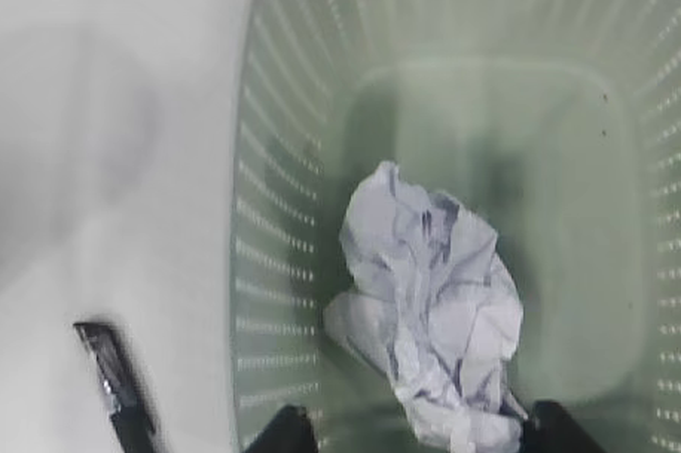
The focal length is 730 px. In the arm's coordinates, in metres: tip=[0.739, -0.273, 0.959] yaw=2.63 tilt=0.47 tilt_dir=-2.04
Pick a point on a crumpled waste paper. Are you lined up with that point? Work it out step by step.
Crumpled waste paper: at (433, 320)
Spot straight below the gripper: (416, 371)
Error right in the image ≈ 0.006 m
Error up in the image ≈ 0.015 m
Image right, in the arm's axes = (cos(yaw), sin(yaw)) = (cos(2.63), sin(2.63)) = (-0.872, 0.490)
Image up, in the arm's axes = (-sin(yaw), cos(yaw)) = (-0.490, -0.872)
Move = error right × image right + error up × image up = 0.006 × (-0.872, 0.490) + 0.015 × (-0.490, -0.872) = (-0.013, -0.010) m
New position = tip + move = (0.739, -0.273) + (-0.013, -0.010) = (0.726, -0.283) m
Length of the move = √((-0.013)² + (-0.010)²) = 0.016 m
Lined up (within 0.02 m)? 0.016 < 0.02, so yes
